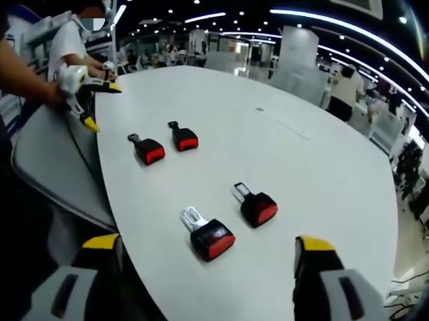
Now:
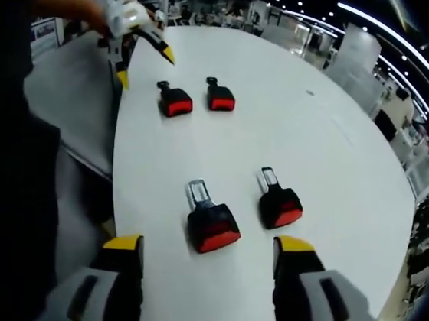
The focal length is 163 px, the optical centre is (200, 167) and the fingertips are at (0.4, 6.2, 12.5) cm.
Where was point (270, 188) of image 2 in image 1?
[246, 197]
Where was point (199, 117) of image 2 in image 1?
[172, 159]
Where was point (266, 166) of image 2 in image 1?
[238, 183]
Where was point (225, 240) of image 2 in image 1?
[225, 245]
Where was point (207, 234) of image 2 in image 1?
[209, 245]
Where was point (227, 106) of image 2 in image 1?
[192, 144]
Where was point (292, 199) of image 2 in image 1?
[265, 199]
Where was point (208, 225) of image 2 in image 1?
[208, 238]
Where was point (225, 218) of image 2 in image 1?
[220, 229]
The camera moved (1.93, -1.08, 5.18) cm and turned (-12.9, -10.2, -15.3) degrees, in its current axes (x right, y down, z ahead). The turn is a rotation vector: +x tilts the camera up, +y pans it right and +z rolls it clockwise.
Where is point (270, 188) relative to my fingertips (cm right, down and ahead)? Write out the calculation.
Same point in image 1: (246, 197)
Lens distortion: too large to triangulate
Depth by eye ~ 20.5 cm
Right of the camera ~ 9.6 cm
Down from the camera ~ 2.8 cm
Offset = (right, down, depth) - fingertips = (9.6, 2.8, 20.5) - (0.4, 6.2, 12.5) = (9.2, -3.4, 8.0) cm
Is that point where the fingertips would close? no
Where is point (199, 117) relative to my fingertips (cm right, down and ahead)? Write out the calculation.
Same point in image 1: (172, 159)
Lens distortion: too large to triangulate
Depth by eye ~ 29.9 cm
Right of the camera ~ -0.1 cm
Down from the camera ~ -9.6 cm
Offset = (right, down, depth) - fingertips = (-0.1, -9.6, 29.9) - (0.4, 6.2, 12.5) = (-0.5, -15.8, 17.4) cm
Is that point where the fingertips would close? no
